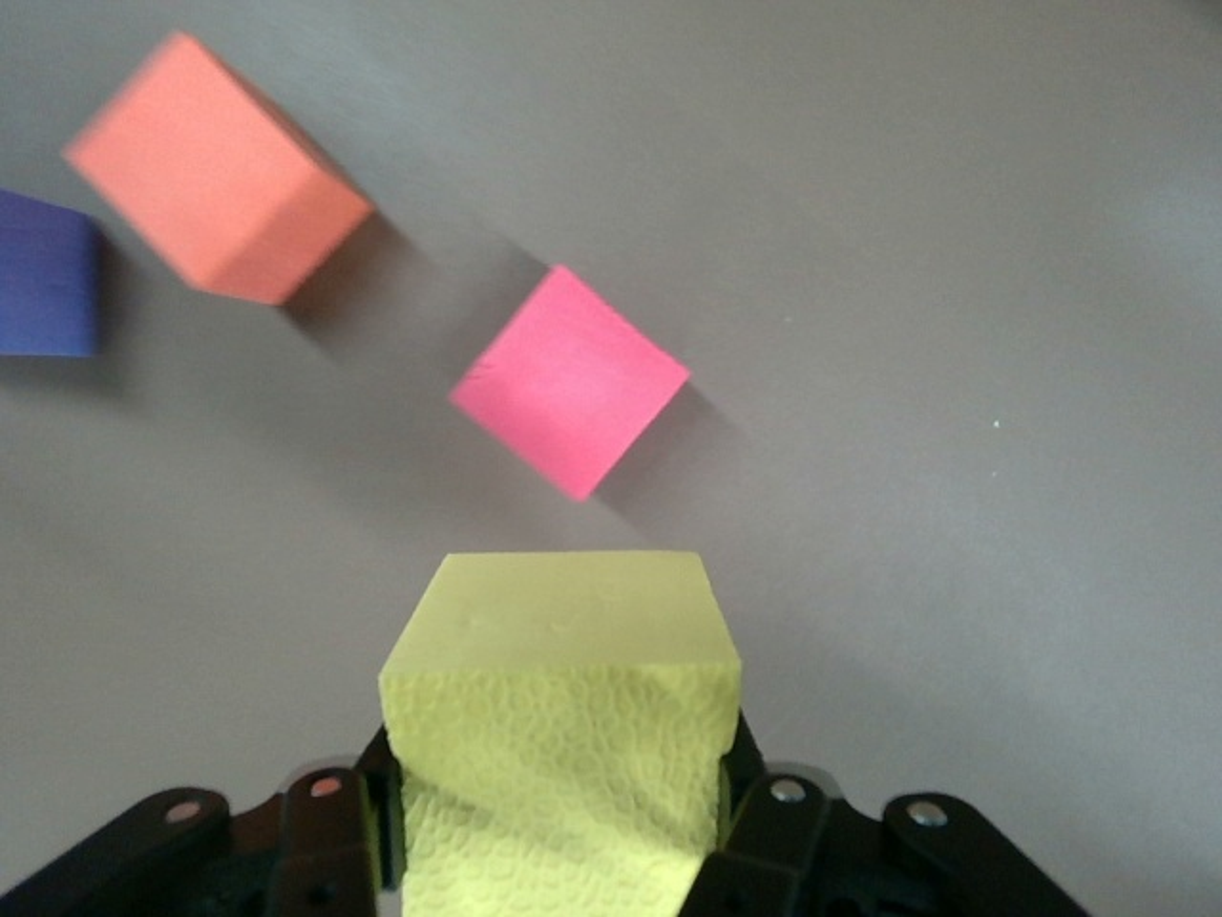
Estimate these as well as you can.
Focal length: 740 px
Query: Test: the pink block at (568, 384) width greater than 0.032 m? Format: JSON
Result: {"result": true}
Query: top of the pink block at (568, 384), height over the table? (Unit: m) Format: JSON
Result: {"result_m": 0.060}
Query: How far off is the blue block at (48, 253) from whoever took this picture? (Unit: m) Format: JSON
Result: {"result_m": 0.291}
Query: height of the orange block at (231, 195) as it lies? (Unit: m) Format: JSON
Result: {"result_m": 0.060}
